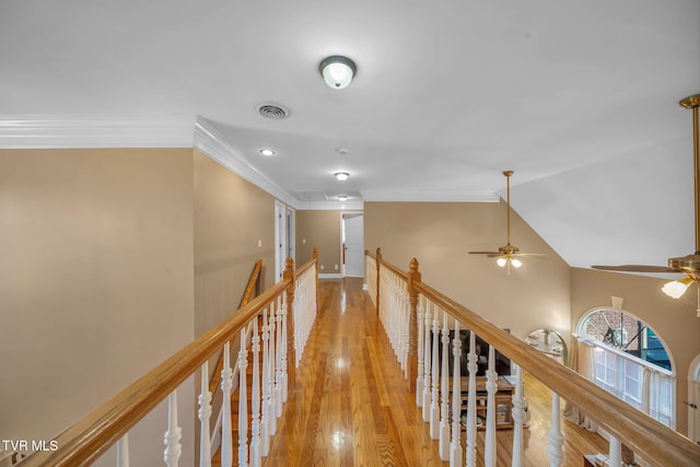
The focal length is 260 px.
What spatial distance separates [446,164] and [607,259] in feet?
13.0

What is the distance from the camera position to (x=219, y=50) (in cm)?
150

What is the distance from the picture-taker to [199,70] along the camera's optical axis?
65.7 inches

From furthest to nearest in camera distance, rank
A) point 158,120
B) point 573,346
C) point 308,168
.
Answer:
point 573,346 → point 308,168 → point 158,120

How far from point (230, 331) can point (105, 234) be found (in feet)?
7.46

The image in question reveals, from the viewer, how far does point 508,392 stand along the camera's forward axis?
420 cm

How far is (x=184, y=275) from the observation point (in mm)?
2412

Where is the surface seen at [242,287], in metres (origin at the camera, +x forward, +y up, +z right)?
(3.66, -0.75, -1.50)

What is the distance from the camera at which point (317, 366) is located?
8.11 feet

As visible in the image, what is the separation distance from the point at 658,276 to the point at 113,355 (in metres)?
7.70

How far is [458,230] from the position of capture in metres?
5.88

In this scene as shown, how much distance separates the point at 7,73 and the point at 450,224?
616 cm

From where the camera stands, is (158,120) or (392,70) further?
(158,120)

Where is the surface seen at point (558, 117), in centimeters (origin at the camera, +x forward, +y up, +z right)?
(229, 101, 182)

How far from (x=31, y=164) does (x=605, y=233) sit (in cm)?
747

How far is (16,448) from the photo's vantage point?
229 cm

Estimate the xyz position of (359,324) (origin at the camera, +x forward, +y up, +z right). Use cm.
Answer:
(374, -129, 13)

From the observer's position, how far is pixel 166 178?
245 cm

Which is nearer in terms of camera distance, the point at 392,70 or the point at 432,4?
the point at 432,4

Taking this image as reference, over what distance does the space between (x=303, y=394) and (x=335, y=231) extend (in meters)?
6.14

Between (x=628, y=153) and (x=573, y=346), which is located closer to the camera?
(x=628, y=153)

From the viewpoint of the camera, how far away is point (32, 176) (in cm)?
240

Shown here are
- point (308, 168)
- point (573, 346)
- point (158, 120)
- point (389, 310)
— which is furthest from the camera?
point (573, 346)
